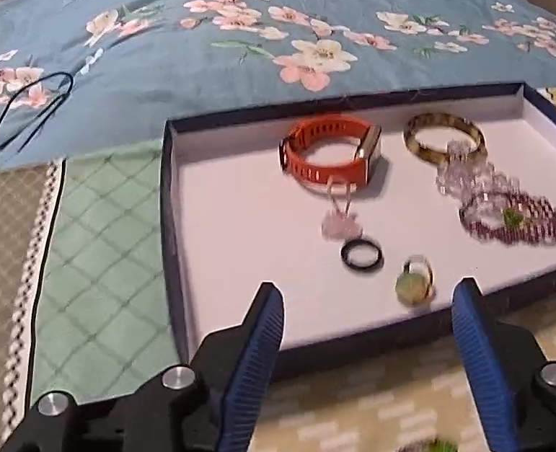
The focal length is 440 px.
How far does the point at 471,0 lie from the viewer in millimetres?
935

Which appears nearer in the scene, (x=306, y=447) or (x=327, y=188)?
(x=306, y=447)

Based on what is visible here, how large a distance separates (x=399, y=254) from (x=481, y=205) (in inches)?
2.76

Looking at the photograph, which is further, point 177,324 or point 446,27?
point 446,27

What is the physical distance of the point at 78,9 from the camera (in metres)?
0.838

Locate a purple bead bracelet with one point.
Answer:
(514, 218)

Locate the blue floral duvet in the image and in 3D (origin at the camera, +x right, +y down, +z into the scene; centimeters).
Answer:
(233, 17), at (-8.2, -32.7, 65.4)

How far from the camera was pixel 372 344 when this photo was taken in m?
0.181

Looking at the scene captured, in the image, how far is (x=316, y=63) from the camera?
56.6 cm

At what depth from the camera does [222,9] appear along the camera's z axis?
70.6 cm

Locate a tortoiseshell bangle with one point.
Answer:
(446,138)

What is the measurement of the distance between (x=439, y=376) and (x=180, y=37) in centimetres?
56.5

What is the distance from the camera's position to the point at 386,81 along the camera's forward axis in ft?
1.762

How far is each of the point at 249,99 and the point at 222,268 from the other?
1.024ft

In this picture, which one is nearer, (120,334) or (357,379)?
(357,379)

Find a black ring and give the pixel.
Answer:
(362, 255)

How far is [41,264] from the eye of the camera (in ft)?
0.799

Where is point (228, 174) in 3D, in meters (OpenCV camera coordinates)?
(-0.034, -0.034, 0.296)

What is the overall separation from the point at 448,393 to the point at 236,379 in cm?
13.3

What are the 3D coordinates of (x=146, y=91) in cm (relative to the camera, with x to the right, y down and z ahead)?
(-16.1, -15.4, 49.7)

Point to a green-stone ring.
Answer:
(412, 282)

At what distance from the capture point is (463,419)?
0.553 ft

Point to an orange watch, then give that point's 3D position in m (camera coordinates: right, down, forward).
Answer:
[330, 150], at (0.037, -0.054, 0.311)
